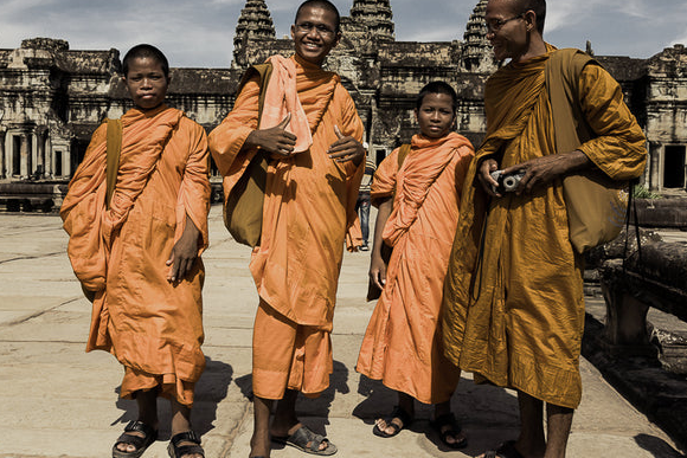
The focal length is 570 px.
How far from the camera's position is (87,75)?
25.4m

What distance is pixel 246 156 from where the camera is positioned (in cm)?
222

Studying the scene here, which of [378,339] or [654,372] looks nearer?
[378,339]

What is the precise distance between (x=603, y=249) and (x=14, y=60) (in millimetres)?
27829

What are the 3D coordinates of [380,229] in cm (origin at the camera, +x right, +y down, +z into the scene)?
(17, 0, 264)

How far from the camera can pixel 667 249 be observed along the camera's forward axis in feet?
9.50

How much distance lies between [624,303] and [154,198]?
8.91 ft

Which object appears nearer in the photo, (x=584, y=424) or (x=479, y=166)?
(x=479, y=166)

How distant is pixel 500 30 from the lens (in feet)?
6.62

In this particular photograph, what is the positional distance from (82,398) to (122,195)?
1135 mm

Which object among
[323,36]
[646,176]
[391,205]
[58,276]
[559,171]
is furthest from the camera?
[646,176]

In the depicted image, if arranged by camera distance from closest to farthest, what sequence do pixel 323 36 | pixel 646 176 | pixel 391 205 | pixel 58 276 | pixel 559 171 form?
pixel 559 171
pixel 323 36
pixel 391 205
pixel 58 276
pixel 646 176

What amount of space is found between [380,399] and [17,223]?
544 inches

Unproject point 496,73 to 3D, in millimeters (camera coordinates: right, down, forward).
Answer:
(594, -601, 2182)

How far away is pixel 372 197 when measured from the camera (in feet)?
9.23

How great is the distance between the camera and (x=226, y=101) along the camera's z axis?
2420cm

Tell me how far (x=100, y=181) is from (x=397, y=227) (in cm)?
128

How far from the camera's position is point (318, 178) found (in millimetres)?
2226

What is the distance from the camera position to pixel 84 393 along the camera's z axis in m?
2.82

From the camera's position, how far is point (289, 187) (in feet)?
7.26

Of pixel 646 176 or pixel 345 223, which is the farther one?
pixel 646 176

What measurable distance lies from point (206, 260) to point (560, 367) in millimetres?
6270

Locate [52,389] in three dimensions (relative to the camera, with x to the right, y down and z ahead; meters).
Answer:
(-1.45, 0.80, 2.84)
